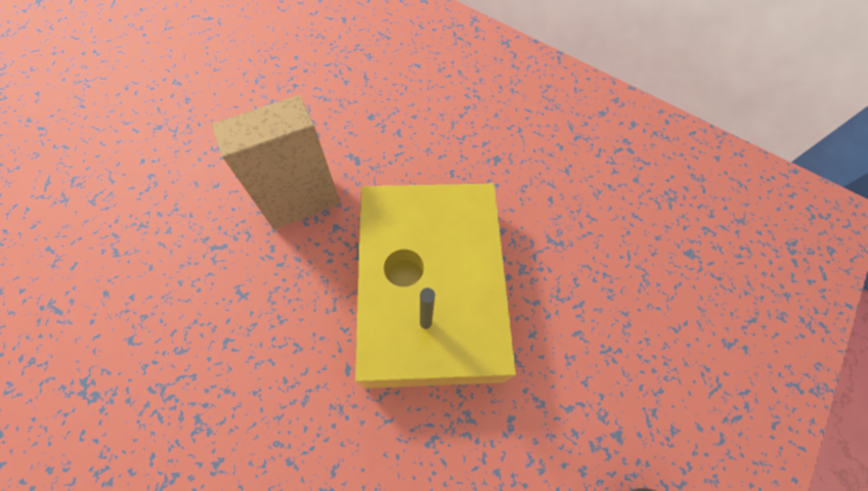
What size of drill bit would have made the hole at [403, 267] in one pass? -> 27 mm
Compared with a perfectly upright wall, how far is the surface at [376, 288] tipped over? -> 90 deg
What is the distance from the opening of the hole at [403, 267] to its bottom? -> 22 mm
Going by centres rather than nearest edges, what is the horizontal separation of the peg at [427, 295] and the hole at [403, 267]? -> 40 mm
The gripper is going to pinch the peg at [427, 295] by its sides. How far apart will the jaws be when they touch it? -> 8 mm
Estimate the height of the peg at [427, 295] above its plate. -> 60 mm
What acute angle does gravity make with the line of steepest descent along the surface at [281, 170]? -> 0 deg
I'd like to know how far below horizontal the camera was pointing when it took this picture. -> 66 deg
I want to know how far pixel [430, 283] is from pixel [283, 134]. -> 131 mm
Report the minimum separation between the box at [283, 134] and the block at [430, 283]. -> 23 mm
